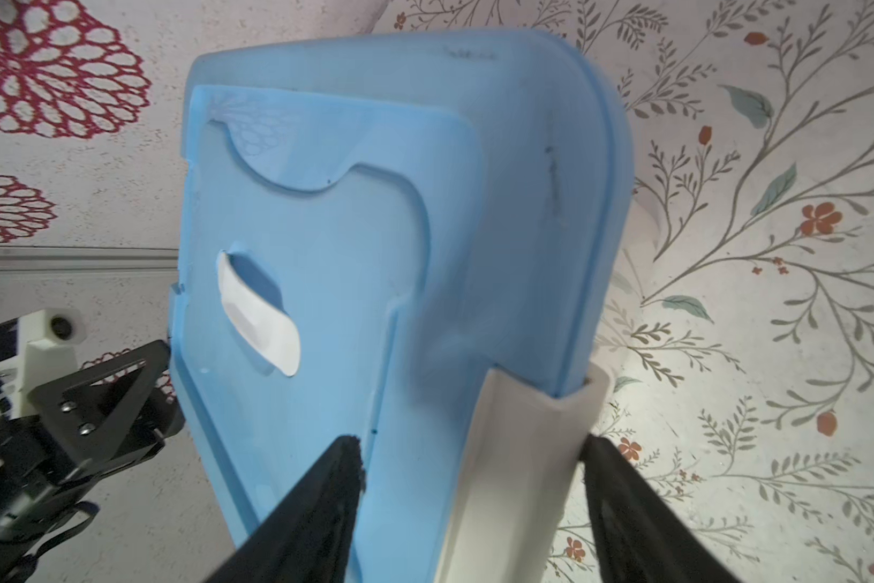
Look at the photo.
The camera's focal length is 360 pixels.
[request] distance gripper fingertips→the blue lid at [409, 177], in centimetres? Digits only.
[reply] 7.4
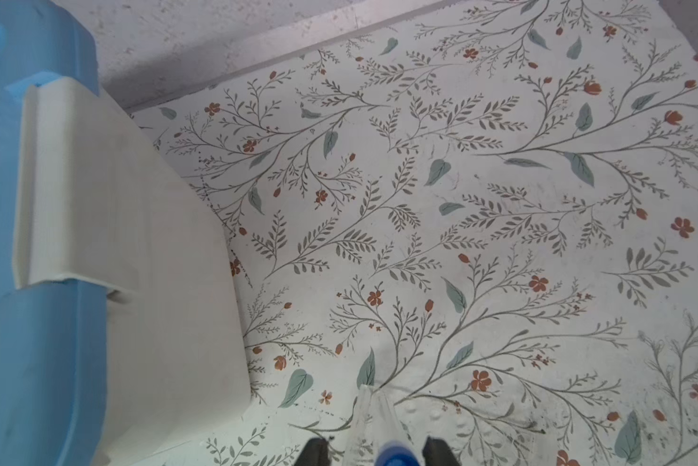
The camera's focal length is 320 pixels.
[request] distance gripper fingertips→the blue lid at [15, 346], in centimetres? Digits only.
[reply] 11.8
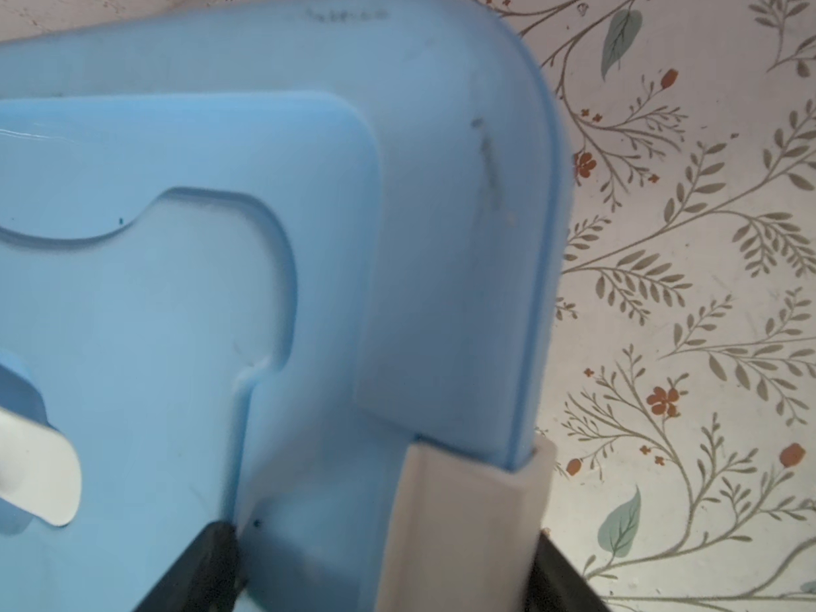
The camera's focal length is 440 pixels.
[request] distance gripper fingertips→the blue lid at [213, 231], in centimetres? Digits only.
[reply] 7.2
